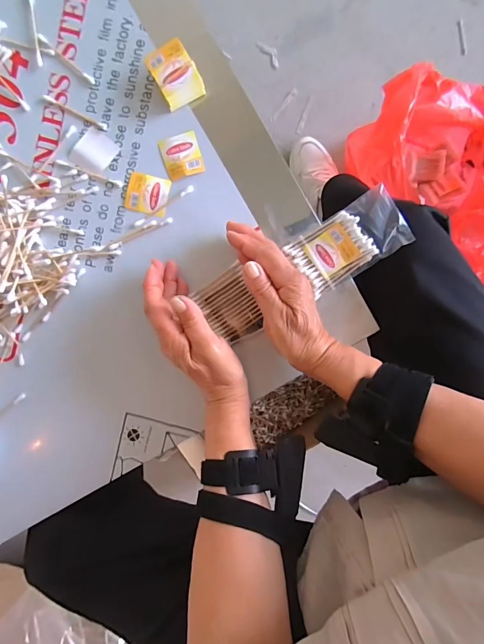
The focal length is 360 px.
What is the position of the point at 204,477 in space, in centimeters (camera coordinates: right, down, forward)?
(-3.3, 13.9, 32.3)

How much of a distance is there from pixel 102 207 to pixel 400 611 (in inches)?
16.36

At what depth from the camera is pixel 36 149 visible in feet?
1.261

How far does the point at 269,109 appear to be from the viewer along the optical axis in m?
0.807

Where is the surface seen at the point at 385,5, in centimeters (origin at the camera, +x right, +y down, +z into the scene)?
(30.4, -67.2, 76.5)

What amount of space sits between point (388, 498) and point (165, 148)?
0.405 metres

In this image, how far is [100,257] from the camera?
391 millimetres

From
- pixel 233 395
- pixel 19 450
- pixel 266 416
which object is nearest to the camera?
pixel 233 395

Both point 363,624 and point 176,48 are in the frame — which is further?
point 176,48

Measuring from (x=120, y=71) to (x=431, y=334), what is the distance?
413 millimetres

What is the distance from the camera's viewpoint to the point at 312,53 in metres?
0.793

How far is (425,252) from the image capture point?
35.4 cm

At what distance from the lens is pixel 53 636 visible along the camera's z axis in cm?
81.1

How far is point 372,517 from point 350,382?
114mm

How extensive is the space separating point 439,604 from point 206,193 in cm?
37.1

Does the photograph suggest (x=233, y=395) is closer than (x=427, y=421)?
No

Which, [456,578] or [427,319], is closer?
[456,578]

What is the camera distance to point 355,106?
80.5 centimetres

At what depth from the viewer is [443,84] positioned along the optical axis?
23.79 inches

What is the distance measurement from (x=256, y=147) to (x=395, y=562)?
1.273ft

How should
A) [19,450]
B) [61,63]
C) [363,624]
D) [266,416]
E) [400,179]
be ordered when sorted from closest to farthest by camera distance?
1. [363,624]
2. [61,63]
3. [19,450]
4. [400,179]
5. [266,416]

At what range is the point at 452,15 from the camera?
0.782 m

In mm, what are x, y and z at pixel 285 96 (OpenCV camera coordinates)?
(97, -503, 805)
